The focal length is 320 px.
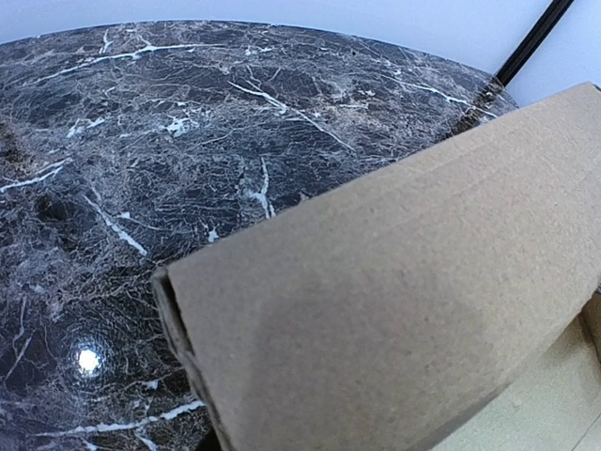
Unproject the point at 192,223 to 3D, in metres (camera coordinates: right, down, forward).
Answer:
(-0.084, -0.003, 0.262)

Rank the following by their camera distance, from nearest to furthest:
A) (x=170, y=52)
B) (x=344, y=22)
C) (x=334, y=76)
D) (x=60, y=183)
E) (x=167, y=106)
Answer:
(x=60, y=183) → (x=167, y=106) → (x=170, y=52) → (x=334, y=76) → (x=344, y=22)

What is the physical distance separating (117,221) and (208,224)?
8.0cm

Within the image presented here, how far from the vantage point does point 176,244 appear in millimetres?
250

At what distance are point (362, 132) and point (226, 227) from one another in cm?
20.5

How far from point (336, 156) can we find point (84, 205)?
255 millimetres

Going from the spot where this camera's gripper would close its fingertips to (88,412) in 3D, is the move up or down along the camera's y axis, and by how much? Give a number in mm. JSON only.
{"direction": "down", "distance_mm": 78}

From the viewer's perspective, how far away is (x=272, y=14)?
1.497 ft

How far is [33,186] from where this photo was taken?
0.236 meters

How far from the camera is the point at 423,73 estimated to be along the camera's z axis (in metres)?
0.495

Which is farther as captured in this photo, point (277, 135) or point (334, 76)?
point (334, 76)

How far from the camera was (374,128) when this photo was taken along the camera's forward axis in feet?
1.238

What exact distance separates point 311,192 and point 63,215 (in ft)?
0.761

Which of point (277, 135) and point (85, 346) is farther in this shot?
point (277, 135)

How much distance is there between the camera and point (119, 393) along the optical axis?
18.6cm

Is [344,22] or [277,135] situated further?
[344,22]

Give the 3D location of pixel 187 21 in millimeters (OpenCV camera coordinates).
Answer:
(-162, -317, 409)

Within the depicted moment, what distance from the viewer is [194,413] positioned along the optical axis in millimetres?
194

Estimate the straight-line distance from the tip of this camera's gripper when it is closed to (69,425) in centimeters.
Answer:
19.8

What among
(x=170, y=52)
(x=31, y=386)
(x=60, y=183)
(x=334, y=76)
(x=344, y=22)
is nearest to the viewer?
(x=31, y=386)

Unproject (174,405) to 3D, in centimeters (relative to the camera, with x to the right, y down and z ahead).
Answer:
(-8.3, 12.6, 19.3)

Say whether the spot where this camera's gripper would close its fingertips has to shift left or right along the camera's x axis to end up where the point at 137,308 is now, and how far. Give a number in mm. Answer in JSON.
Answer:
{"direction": "left", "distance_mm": 119}

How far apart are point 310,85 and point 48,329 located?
0.388 metres

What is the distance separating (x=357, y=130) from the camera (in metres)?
0.367

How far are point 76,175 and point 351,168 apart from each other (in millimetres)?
278

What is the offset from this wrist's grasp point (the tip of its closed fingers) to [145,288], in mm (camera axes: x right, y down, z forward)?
(-115, -7, 134)

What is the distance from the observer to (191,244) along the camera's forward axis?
0.253 metres
